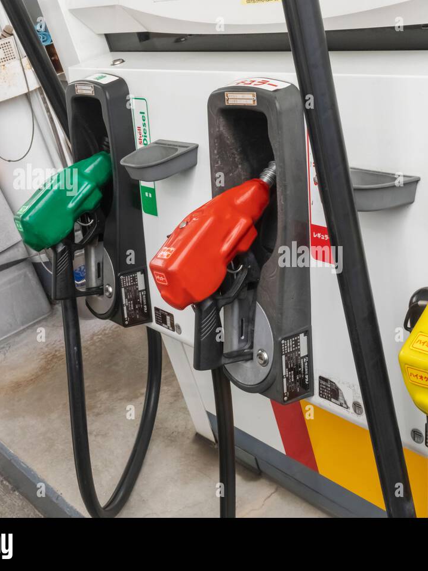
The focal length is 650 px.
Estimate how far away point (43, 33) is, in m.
3.113
